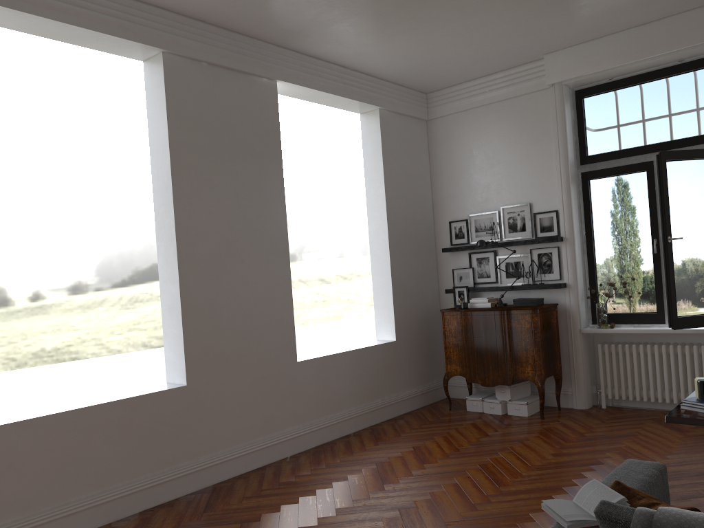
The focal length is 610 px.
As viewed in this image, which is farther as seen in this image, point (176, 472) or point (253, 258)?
point (253, 258)

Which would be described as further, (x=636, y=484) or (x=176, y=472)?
(x=176, y=472)

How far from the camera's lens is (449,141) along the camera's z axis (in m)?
7.81

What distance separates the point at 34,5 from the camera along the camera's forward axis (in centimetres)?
424

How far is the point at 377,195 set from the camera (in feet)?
24.1

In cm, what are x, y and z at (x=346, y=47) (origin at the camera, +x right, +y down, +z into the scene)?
(-6, -233, 616)

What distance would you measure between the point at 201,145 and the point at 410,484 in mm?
3334

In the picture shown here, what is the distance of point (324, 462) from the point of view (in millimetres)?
5575

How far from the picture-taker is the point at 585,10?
5.69 m

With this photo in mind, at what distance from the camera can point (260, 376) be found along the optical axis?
565cm

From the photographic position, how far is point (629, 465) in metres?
3.00

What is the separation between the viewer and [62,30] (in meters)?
4.52

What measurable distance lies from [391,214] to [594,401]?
10.5 feet

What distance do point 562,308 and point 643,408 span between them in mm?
1393

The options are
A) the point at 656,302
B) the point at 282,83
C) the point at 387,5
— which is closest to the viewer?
the point at 387,5

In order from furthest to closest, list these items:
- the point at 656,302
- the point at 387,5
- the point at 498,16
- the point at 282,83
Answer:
the point at 656,302 > the point at 282,83 > the point at 498,16 > the point at 387,5

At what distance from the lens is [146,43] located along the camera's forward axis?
4.90 meters

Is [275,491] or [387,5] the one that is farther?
[387,5]

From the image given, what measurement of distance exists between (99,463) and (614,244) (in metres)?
5.61

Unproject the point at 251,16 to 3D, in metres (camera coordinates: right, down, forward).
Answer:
(-0.87, -2.27, 5.30)

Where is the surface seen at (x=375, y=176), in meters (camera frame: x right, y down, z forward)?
(0.28, -1.22, 7.34)

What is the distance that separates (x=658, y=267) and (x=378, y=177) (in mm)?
3249

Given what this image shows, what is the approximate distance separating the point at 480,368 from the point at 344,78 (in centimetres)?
359
